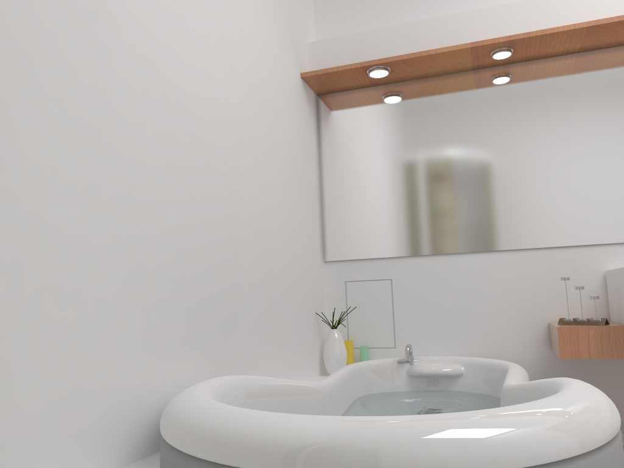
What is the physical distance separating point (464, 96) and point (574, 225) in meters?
0.79

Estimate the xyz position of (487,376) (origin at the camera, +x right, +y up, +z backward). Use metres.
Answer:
(0.73, -0.60, -2.26)

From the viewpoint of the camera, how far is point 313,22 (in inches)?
115

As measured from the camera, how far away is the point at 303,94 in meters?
2.65

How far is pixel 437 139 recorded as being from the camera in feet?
8.69

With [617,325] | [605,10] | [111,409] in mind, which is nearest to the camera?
[111,409]

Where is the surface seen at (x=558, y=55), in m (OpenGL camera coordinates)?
(1.14, 0.83, -2.50)

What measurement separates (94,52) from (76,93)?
127 millimetres

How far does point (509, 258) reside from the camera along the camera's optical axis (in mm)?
2497

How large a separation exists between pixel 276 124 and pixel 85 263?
1.29 meters

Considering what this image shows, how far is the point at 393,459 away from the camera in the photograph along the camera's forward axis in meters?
0.80

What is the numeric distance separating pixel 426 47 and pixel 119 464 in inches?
86.5

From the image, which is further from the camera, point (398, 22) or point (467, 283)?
point (398, 22)

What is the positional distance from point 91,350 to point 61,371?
0.29 ft

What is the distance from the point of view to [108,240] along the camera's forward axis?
1.22 metres

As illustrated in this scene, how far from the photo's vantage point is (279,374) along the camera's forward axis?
2.10 meters

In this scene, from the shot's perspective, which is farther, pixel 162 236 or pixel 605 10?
pixel 605 10

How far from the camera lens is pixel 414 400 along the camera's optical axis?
217cm

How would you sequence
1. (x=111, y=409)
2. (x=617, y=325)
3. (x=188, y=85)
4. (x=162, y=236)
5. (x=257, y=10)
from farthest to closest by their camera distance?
(x=257, y=10)
(x=617, y=325)
(x=188, y=85)
(x=162, y=236)
(x=111, y=409)

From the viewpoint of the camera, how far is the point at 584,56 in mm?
2476

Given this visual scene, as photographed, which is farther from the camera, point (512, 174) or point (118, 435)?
point (512, 174)

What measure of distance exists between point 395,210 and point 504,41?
0.90 meters

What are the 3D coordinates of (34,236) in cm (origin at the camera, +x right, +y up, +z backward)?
(-53, 0, -102)
